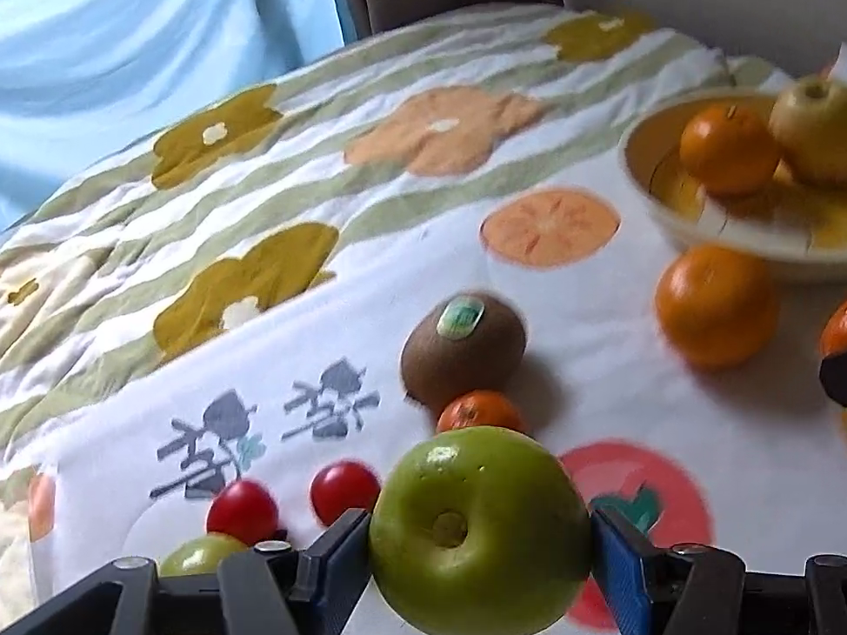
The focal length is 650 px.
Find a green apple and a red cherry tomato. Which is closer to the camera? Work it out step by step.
Green apple: pixel (482, 527), depth ≈ 12.6 cm
Red cherry tomato: pixel (346, 484), depth ≈ 25.7 cm
Compare the depths: 12.6 < 25.7
Closer: green apple
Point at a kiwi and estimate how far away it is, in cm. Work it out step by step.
Location: (472, 343)
Edge pixels: (401, 371), (523, 325)
Size in the image = sqrt((523 - 401)^2 + (371 - 325)^2) = 130 px
Physical size ≈ 6.0 cm
Distance = focal length * physical size / size in the image = 650 * 6.0 / 130 = 30.0 cm
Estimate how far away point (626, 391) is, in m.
0.292
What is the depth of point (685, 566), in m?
0.104
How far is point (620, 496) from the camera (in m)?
0.257
